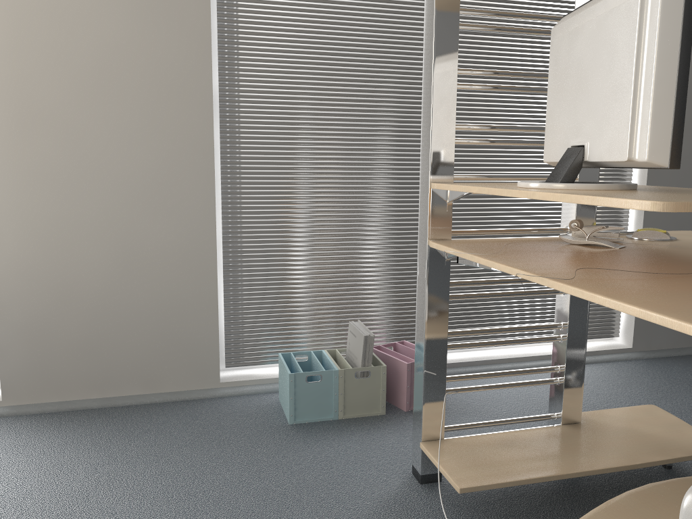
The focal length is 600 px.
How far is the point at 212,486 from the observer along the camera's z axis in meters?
1.76

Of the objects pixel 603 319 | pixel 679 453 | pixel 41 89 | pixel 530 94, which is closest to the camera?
pixel 679 453

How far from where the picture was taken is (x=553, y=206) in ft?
9.20

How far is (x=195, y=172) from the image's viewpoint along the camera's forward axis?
7.53 feet

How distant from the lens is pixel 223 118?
2.36 metres

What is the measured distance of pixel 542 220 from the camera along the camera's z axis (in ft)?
9.20

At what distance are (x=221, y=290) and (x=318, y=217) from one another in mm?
512

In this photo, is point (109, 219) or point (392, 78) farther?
point (392, 78)

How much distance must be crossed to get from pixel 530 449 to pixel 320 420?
0.80 m

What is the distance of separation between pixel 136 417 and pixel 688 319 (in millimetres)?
1949

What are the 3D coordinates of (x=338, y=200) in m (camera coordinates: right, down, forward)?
(-0.03, -0.25, 2.53)

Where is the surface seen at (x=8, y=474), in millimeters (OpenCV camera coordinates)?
(-1021, 651, 1813)

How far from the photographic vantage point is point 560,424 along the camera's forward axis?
1879 millimetres

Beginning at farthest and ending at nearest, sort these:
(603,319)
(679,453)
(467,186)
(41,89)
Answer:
1. (603,319)
2. (41,89)
3. (679,453)
4. (467,186)

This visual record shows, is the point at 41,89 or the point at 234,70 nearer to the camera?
the point at 41,89

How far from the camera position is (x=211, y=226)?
7.69 ft

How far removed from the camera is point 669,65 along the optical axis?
1.03 metres

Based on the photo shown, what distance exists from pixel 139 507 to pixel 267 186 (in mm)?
1286

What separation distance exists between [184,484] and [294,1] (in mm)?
1806

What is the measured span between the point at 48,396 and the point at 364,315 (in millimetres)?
1296

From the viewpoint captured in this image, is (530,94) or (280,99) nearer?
(280,99)

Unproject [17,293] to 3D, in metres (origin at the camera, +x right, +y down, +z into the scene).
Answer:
(-1.20, 0.13, 2.20)

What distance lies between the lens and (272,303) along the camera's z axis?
2524mm
